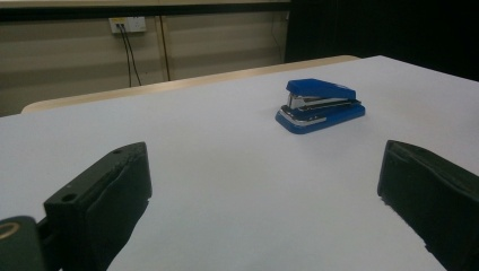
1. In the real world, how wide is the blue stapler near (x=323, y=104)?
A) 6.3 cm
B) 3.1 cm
A
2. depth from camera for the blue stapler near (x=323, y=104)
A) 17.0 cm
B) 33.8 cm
B
